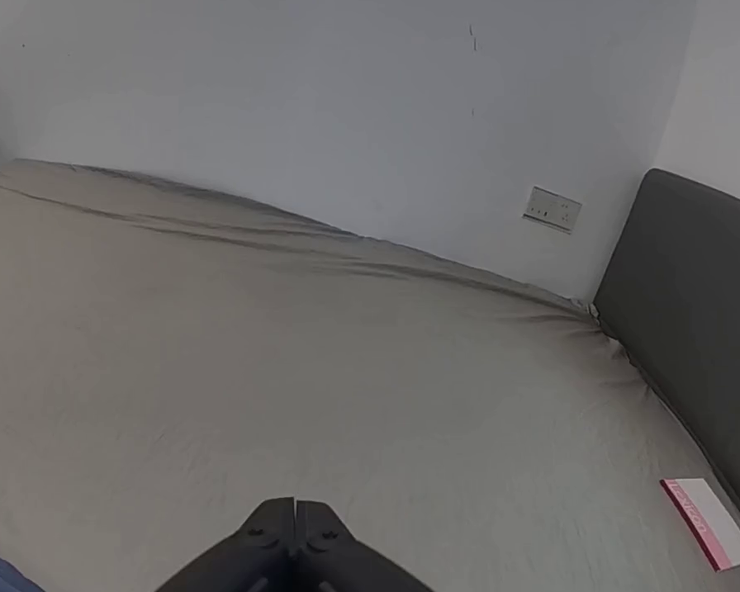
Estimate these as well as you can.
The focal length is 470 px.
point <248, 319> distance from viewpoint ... 0.78m
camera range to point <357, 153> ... 1.31m
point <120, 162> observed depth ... 1.28m
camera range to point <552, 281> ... 1.48m
